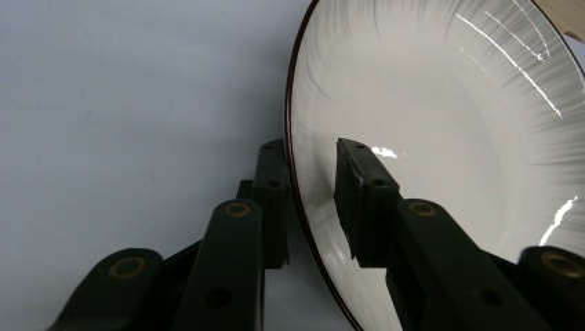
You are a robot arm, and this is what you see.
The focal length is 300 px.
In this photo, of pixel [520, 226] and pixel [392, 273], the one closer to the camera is pixel [392, 273].
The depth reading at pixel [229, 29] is 11.7 cm.
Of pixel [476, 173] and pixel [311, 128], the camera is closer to pixel [311, 128].
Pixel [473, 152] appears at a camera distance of 15.4 cm.
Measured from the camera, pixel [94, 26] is 9.7 cm away.
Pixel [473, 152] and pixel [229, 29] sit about 13.3 cm from each other.
